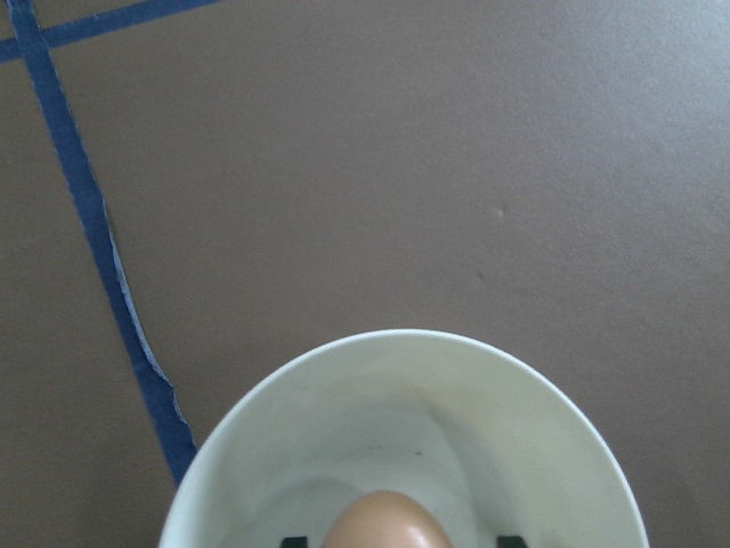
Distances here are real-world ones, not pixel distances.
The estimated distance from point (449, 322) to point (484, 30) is 132 millimeters.
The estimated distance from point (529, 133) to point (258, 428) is 158 millimeters.
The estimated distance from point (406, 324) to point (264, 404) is 68 millimeters.
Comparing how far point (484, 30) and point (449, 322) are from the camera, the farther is point (484, 30).
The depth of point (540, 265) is 201 millimeters.
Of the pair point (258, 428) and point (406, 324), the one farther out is point (406, 324).
